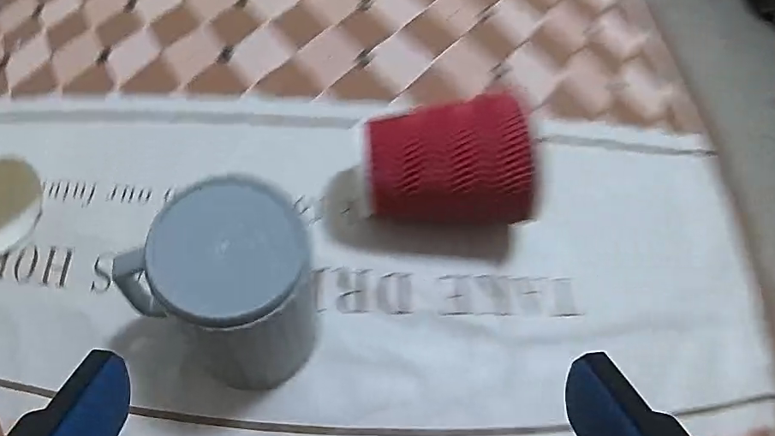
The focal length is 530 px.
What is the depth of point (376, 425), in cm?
27.6
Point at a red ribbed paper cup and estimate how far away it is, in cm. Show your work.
Location: (454, 159)
Edge pixels: (366, 171), (536, 153)
Size in the image = sqrt((536 - 366)^2 + (171 - 153)^2) = 171 px
True size: about 9.9 cm
Depth = focal length * true size / size in the image = 530 * 9.9 / 171 = 30.7 cm
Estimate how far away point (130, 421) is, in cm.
26.9
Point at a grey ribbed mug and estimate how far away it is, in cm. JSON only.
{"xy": [231, 292], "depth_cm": 21.4}
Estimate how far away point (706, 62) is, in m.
1.635
